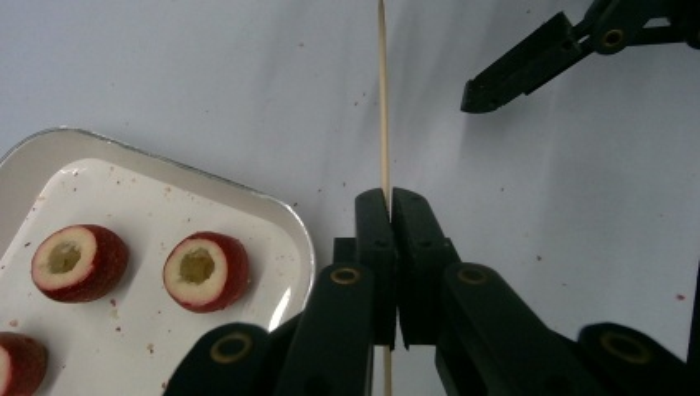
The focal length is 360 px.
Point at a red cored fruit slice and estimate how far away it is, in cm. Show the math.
Location: (205, 269)
Edges: (164, 272), (248, 272)
Size in the image = 248 - 164 = 84 px
True size ≈ 3.0 cm
Distance from the camera = focal length * true size / size in the image = 360 * 3.0 / 84 = 12.9 cm
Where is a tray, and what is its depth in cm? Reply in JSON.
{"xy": [78, 177], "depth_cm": 16.9}
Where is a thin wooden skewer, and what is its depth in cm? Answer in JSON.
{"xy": [385, 93], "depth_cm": 16.5}
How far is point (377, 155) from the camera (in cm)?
16.1
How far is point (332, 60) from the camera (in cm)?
17.6
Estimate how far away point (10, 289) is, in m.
0.157
